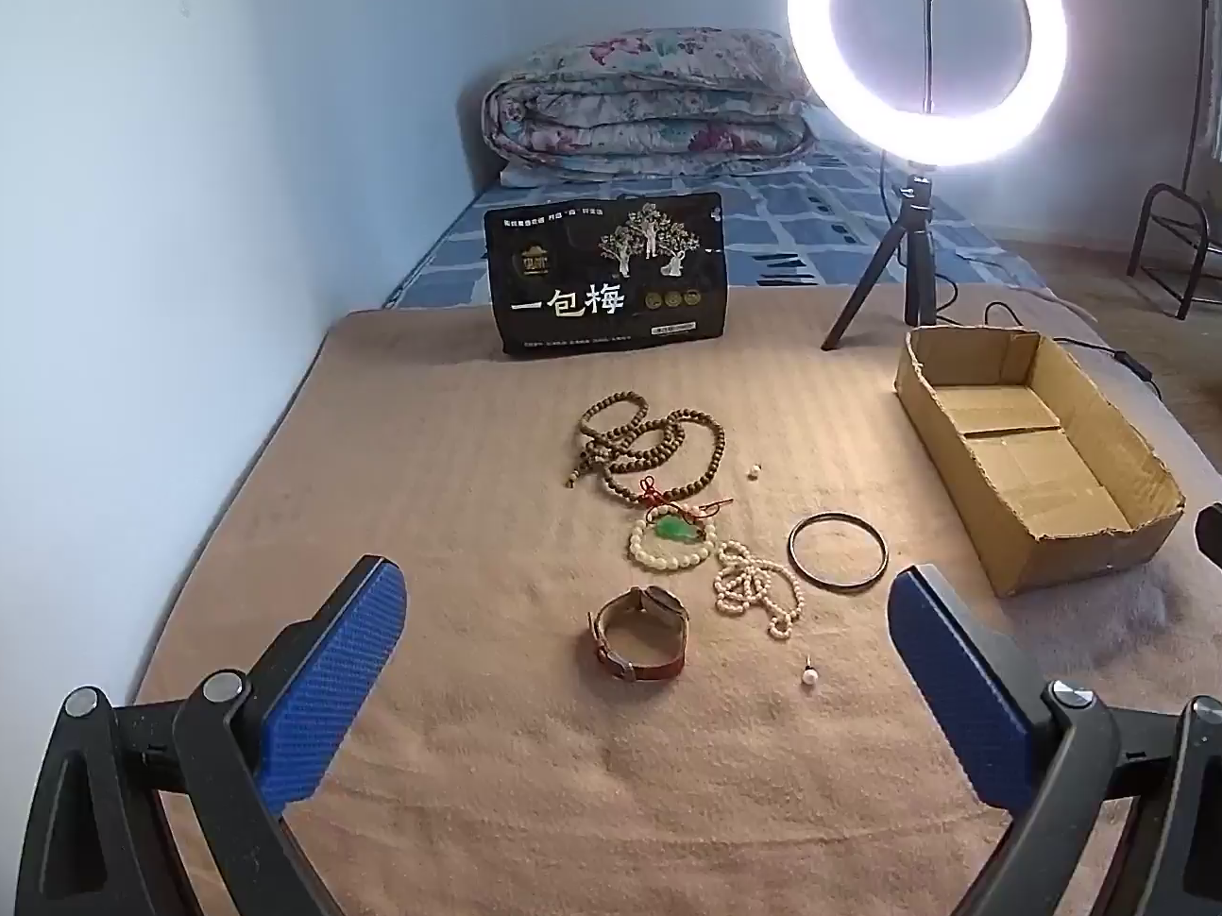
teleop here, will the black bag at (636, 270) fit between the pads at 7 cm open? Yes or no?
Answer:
No
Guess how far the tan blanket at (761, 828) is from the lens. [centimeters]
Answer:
About 22.8 cm
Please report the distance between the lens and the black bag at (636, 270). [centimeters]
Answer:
About 56.3 cm
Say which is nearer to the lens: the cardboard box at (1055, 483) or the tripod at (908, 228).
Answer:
The cardboard box
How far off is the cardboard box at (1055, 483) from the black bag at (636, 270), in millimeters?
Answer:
About 434 mm
